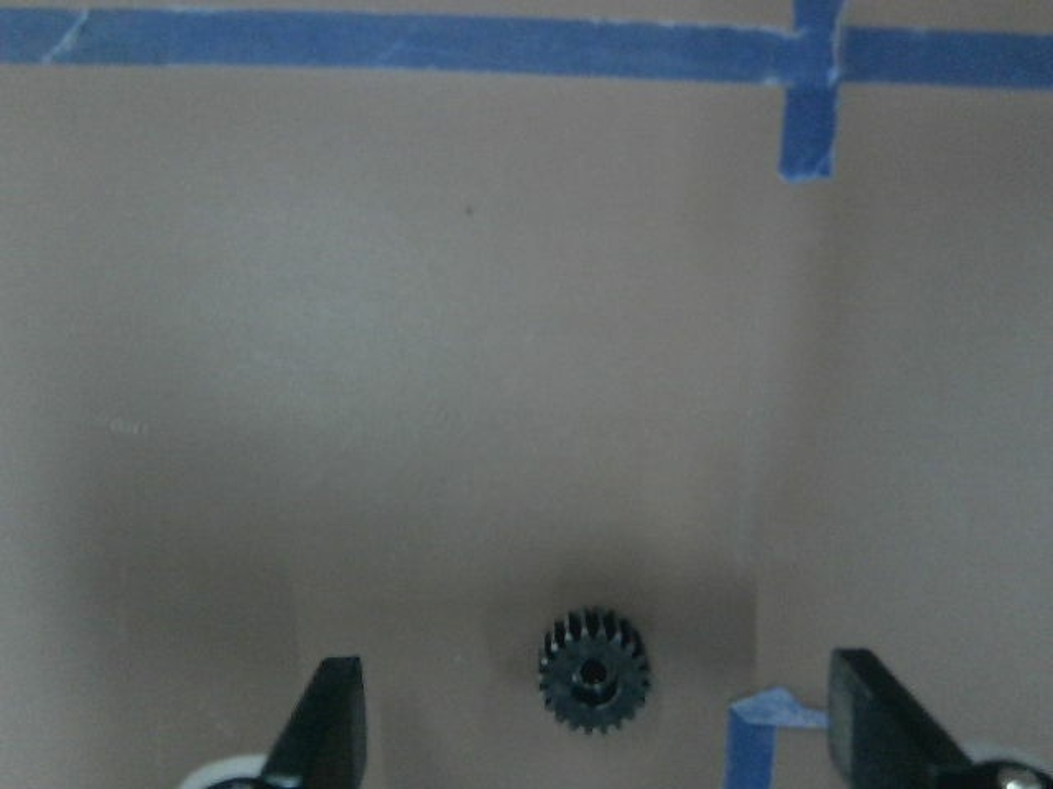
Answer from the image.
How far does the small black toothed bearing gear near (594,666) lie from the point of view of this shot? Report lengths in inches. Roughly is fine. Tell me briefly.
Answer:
About 6 inches from the camera.
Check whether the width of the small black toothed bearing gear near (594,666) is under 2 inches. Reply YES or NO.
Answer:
YES
